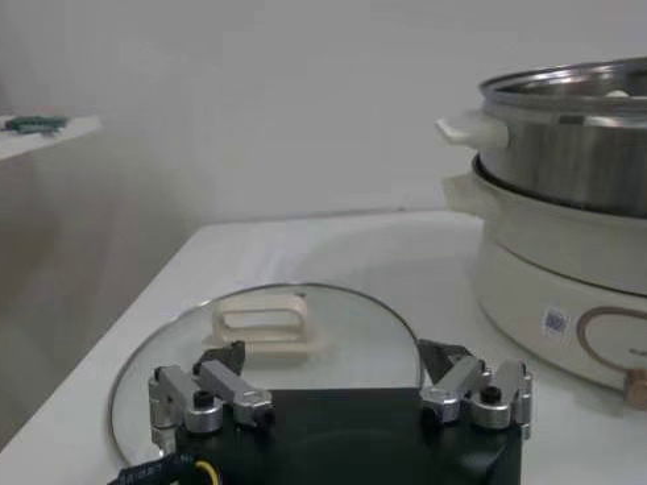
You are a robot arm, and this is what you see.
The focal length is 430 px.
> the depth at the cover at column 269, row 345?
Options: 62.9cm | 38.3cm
38.3cm
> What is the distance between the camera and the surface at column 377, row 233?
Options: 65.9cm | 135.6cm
65.9cm
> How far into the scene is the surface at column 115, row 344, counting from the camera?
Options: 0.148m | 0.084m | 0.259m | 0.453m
0.453m
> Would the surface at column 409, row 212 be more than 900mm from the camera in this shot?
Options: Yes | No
No
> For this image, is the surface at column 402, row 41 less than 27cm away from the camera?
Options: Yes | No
No
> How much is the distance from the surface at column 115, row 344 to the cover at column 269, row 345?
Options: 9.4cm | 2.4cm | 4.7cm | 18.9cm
18.9cm
